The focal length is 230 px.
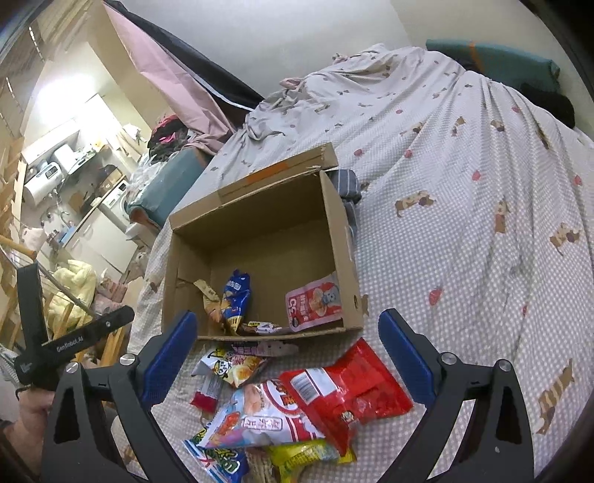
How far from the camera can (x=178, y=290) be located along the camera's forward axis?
356mm

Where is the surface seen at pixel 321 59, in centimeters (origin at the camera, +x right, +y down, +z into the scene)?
(22.0, -123.9, 113.0)

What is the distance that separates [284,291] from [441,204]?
28.6 cm

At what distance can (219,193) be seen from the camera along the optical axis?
0.53 meters

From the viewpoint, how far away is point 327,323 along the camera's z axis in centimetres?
28.1

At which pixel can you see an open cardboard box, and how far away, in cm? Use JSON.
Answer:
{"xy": [260, 208], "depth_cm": 33.1}

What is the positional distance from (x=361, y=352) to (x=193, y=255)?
1.094 ft

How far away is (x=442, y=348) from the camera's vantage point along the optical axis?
0.19 m

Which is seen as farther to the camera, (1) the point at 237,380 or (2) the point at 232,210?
(2) the point at 232,210

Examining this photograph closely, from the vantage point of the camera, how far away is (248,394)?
20.2 cm

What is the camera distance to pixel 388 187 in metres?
0.38

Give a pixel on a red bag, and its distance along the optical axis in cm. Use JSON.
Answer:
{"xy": [347, 388], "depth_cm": 17.5}

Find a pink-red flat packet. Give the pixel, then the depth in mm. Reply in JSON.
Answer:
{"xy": [315, 301], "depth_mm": 296}

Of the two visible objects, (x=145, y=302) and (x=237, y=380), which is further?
(x=145, y=302)

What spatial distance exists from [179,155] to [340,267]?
860mm

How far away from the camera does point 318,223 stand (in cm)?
35.7

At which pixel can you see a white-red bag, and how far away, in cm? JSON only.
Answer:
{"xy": [260, 416], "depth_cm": 16.6}

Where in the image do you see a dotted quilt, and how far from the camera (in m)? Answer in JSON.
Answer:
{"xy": [464, 222], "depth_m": 0.255}

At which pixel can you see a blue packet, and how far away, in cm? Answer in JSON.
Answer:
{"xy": [235, 297], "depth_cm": 33.4}

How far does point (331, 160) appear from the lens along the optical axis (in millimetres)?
333

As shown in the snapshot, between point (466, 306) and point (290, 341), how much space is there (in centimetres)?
21.9

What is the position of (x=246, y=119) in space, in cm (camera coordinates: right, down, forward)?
(-23.9, -72.9, 115.5)
